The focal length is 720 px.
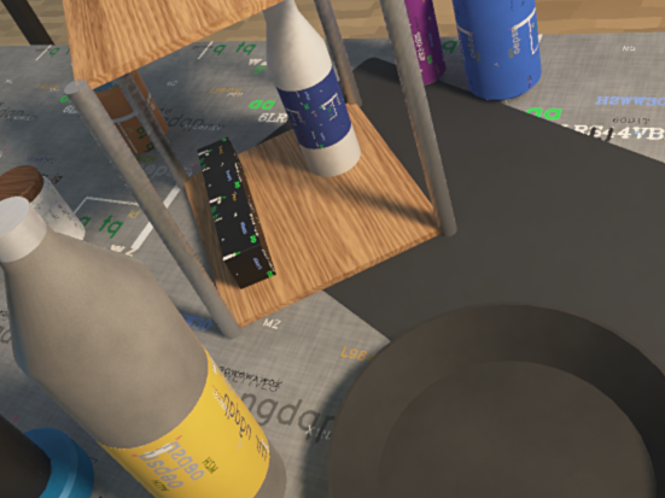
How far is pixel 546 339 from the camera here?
552 millimetres

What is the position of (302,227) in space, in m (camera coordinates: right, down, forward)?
(-0.031, -0.022, 0.731)

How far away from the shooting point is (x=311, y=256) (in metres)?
0.70

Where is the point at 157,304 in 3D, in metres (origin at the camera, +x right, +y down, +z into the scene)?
(-0.098, 0.031, 0.399)

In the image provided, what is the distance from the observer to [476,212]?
68.8cm

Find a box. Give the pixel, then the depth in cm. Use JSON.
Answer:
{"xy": [234, 215], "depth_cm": 70.1}

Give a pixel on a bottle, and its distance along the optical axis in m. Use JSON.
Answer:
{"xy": [309, 91], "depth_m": 0.691}

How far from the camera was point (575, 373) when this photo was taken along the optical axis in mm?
546

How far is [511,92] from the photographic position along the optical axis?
77.1 cm

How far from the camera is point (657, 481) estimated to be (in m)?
0.48

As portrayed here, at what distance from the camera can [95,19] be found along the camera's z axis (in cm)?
53.4

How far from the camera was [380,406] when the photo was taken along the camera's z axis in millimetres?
555

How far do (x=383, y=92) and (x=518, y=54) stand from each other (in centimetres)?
17.5

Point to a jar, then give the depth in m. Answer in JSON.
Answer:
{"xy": [496, 17], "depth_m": 0.707}
